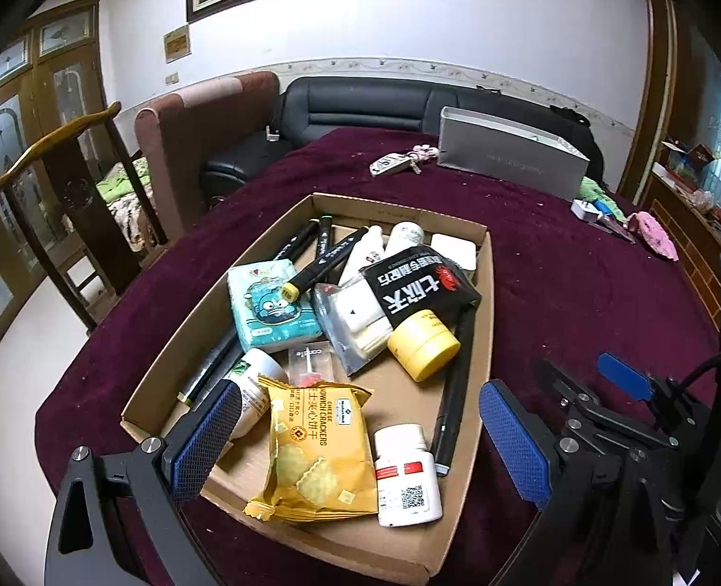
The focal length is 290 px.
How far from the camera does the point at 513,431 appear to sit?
74 millimetres

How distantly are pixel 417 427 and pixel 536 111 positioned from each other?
169.5 cm

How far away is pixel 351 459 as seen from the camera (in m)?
0.122

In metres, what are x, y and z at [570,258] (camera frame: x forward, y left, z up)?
(0.313, -0.281, 0.048)

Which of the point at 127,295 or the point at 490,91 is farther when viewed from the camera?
the point at 490,91

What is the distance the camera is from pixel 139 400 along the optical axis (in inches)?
5.43

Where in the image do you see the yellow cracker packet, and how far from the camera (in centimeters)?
(316,450), 12.1 centimeters

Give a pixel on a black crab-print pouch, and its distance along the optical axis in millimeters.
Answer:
(418, 284), 203 millimeters

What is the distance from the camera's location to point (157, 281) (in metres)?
0.248

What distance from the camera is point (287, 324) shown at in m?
0.193

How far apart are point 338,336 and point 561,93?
76.61 inches

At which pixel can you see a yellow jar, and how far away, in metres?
[423,343], 0.172 metres

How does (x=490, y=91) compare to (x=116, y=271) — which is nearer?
(x=116, y=271)

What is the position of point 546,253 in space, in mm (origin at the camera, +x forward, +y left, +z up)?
(314, -236, 51)

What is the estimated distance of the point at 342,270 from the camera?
0.245 meters

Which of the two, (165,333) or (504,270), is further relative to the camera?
(504,270)

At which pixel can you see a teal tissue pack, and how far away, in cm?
(273,308), 19.8 cm

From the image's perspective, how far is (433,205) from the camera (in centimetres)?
38.0

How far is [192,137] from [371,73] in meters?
1.094

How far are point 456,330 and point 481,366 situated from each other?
46 mm

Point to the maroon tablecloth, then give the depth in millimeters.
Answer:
[570,275], 288 millimeters

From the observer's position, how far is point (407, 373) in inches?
7.69
